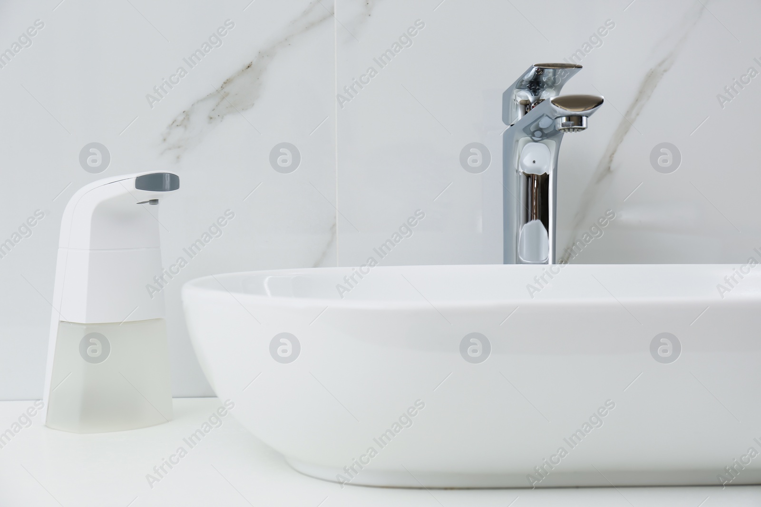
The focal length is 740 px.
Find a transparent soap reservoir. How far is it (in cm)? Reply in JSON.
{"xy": [110, 376], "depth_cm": 55.3}
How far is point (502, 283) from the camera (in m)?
0.631
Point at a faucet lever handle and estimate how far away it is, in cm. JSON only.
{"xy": [535, 88], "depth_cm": 64.5}
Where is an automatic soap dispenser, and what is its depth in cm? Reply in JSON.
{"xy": [110, 309], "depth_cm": 55.5}
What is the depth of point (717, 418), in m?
0.415
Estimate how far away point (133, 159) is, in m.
0.669
